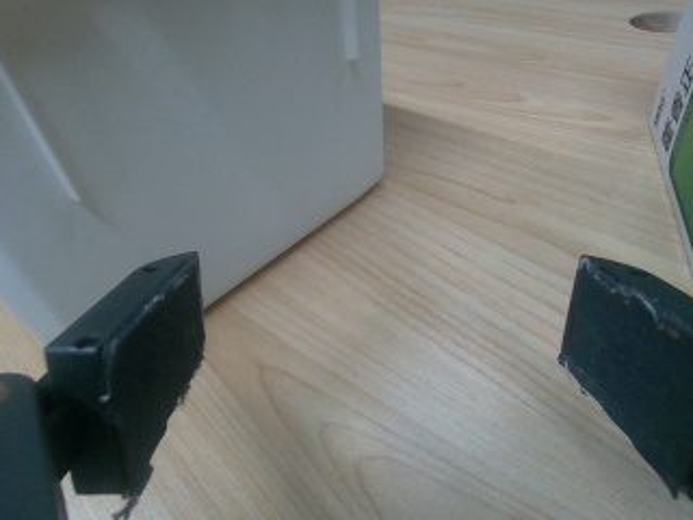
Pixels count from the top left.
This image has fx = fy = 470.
How far away does pixel (330, 300) sit from the point where this was shot, in mm? Answer: about 178 millimetres
What's the length of the vector from pixel (172, 445) to pixel (488, 451), in mm? Answer: about 92 millimetres
Ranking pixel (434, 79) and pixel (146, 154) by distance from the camera, which comes out farther? Answer: pixel (434, 79)
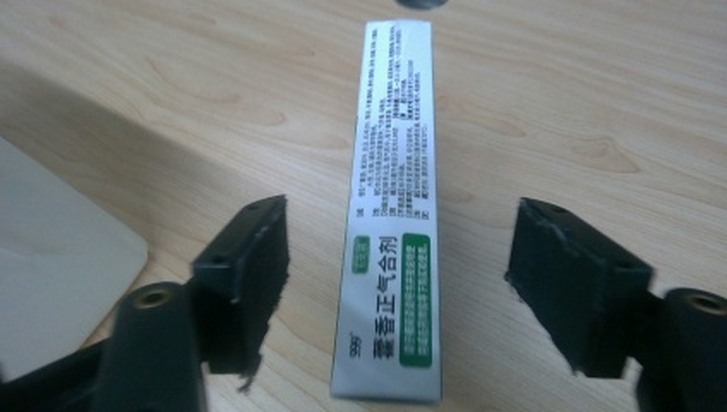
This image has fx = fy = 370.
How far away does pixel (451, 328) sit from the point where this was shot, in mm? Answer: about 184 millimetres
What's the length of the vector from pixel (542, 139) to pixel (696, 272), in mm? Answer: about 104 millimetres
Ranking pixel (184, 102) and pixel (144, 321) by distance from the camera, which comes out farther? Answer: pixel (184, 102)
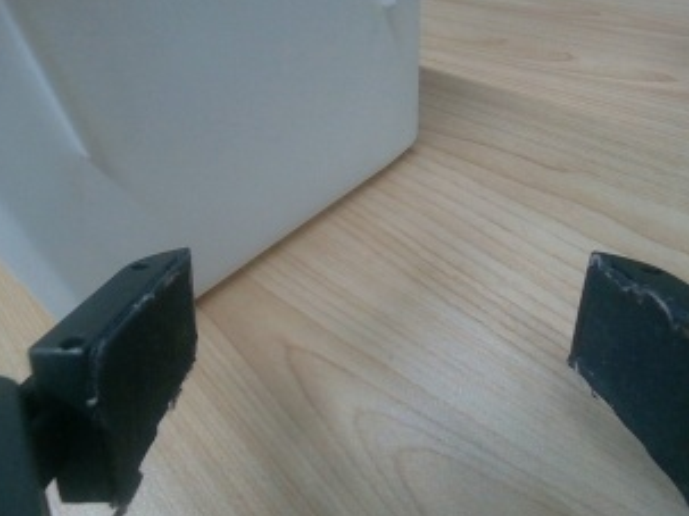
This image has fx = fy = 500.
How far away does pixel (167, 278) sit from the point where this was shot, in mm? Answer: about 83 millimetres
What's the length of the vector from pixel (35, 167) to pixel (333, 198), in mm? Answer: about 104 millimetres
Ranking pixel (32, 207) and pixel (333, 198) by distance from the camera, which comes out farther? Answer: pixel (333, 198)
